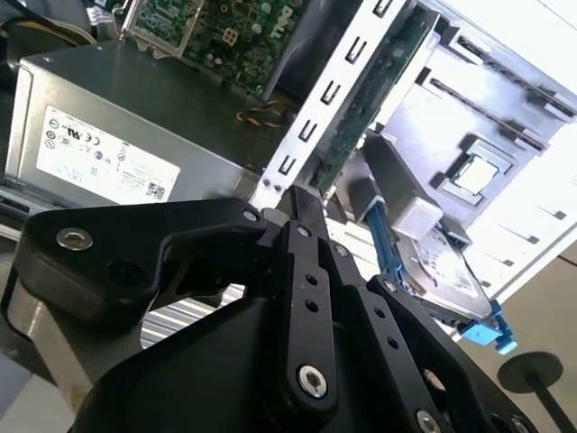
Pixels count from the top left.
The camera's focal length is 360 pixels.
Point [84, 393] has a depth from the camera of 6.0cm.
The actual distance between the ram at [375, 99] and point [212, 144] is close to 13.7cm.
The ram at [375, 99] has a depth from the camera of 27.6cm.
